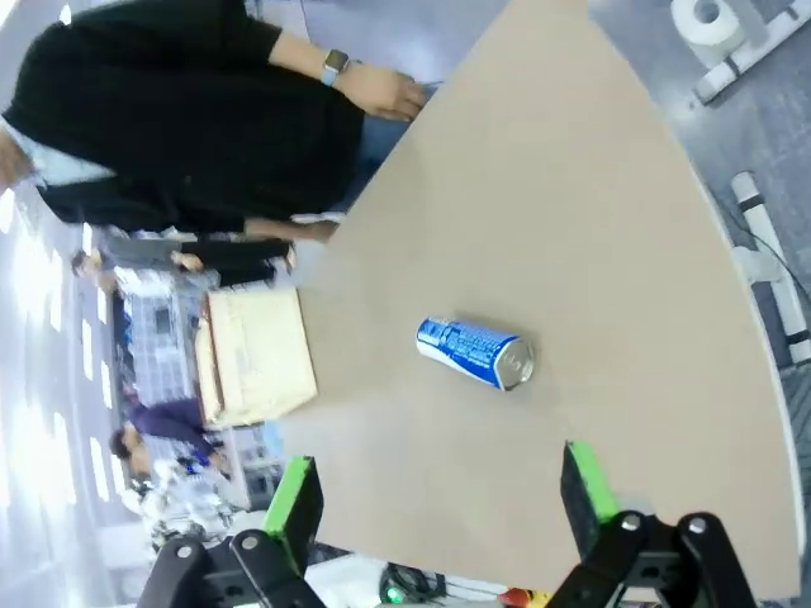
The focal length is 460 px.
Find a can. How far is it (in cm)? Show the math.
Location: (475, 351)
Edge pixels: (468, 375), (482, 326)
Size in the image = √((482 - 468)² + (375 - 326)²) = 51 px
Real size ≈ 4.7 cm
Depth = focal length × real size / size in the image = 460 × 4.7 / 51 = 42.4 cm
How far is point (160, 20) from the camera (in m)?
0.48
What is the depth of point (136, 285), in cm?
341.8
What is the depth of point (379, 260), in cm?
64.9
